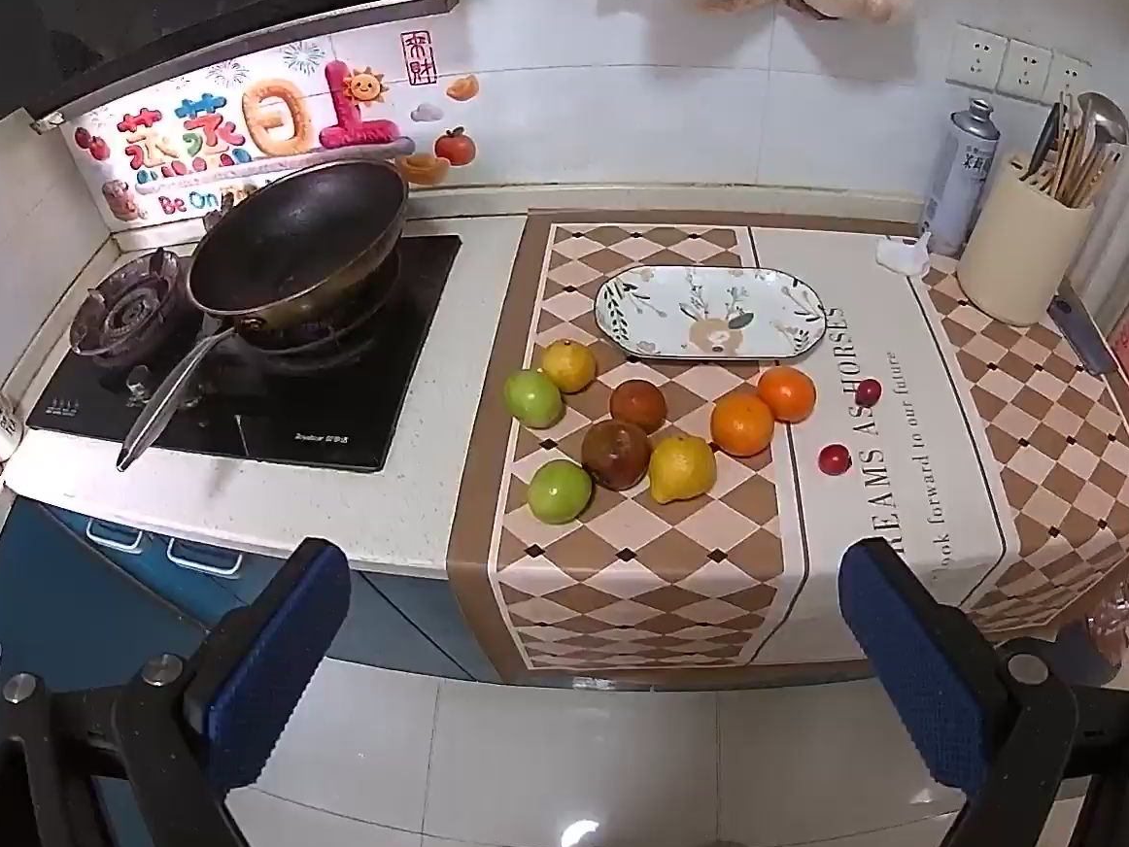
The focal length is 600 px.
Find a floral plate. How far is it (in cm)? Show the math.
Pixel: (649, 310)
Endpoints: (594, 309), (825, 316)
Apparent span = sqrt((825 - 594)^2 + (316 - 309)^2) = 231 px
Actual span ≈ 27.7 cm
Distance = focal length * actual span / apparent span = 600 * 27.7 / 231 = 71.9 cm
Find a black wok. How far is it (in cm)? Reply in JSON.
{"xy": [298, 244], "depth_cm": 74.2}
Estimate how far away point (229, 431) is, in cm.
62.0
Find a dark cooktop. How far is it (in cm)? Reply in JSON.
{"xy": [336, 415], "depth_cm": 63.0}
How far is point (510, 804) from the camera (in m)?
0.946
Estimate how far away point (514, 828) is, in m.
0.912
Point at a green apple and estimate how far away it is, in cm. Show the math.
Pixel: (536, 402)
Endpoints: (510, 376), (555, 421)
Apparent span = sqrt((555 - 510)^2 + (421 - 376)^2) = 64 px
Actual span ≈ 6.4 cm
Distance = focal length * actual span / apparent span = 600 * 6.4 / 64 = 60.0 cm
